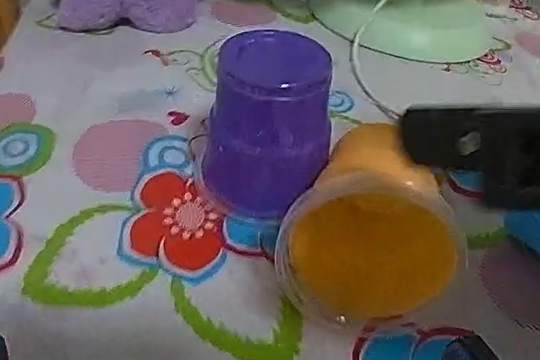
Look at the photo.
If this photo were flipped top-to-bottom, would the orange cup at pixel 371,239 appear to the left or right of the purple cup at pixel 270,121?
Right
If pixel rows were numbered from the bottom of the photo upward, which of the purple cup at pixel 270,121 or the orange cup at pixel 371,239 would sit on a higher-numbered row?
The purple cup
If a strip of tape covers one side edge of the picture far enough to hide the orange cup at pixel 371,239 but not the purple cup at pixel 270,121, which edge is it on: right or left?
Right
Scanning this photo from bottom to top, which do you reach first, the orange cup at pixel 371,239 or the purple cup at pixel 270,121?
The orange cup
